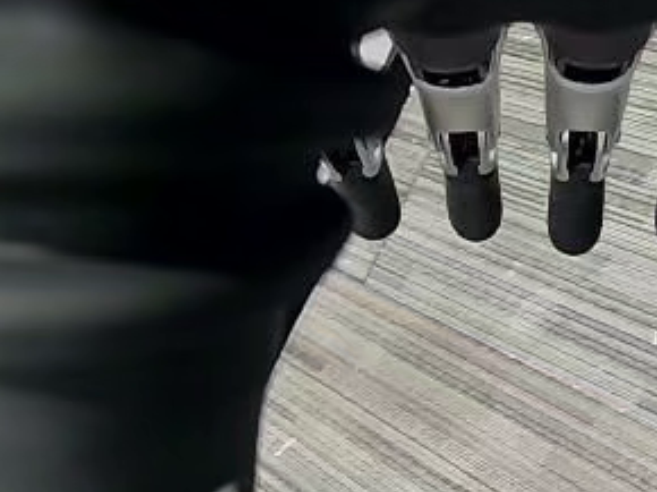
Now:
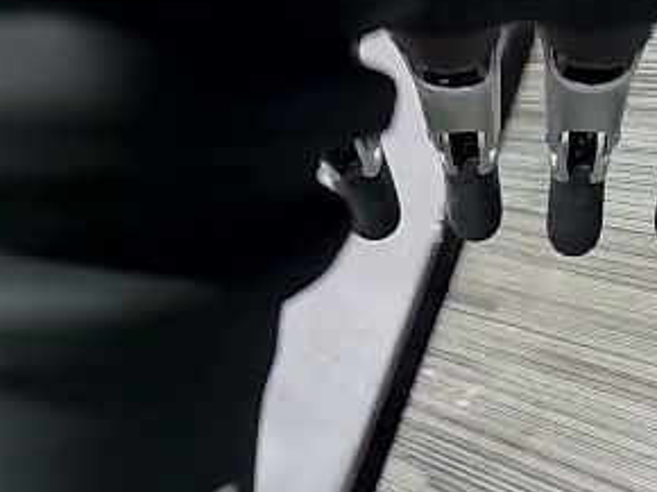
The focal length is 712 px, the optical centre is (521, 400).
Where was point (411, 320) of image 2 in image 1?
hidden
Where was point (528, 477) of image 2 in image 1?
out of view
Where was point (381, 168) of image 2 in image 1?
on the gripper
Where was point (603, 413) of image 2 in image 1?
[389, 490]
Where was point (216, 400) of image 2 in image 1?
on the gripper
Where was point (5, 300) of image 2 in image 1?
on the gripper
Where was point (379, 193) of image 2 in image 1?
on the gripper
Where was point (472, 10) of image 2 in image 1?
on the gripper
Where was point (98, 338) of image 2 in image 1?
on the gripper
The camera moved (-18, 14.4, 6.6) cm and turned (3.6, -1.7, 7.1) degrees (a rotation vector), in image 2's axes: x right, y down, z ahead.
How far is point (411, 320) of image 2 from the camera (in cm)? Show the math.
Same point in image 1: hidden, so can't triangulate
Estimated depth ≈ 77.5 cm
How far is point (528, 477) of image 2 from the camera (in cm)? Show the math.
Same point in image 1: out of view, so can't triangulate
Estimated depth ≈ 70.6 cm
